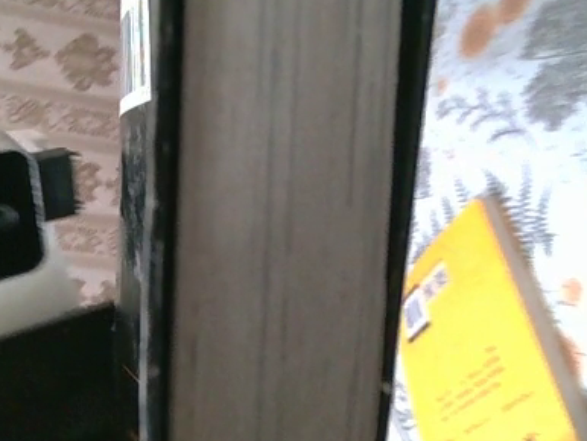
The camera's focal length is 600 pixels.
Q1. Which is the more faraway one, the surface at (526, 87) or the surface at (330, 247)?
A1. surface at (526, 87)

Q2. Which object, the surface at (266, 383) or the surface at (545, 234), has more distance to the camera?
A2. surface at (545, 234)

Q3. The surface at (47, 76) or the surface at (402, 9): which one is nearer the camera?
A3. surface at (402, 9)

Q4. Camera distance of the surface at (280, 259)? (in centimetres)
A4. 5.0

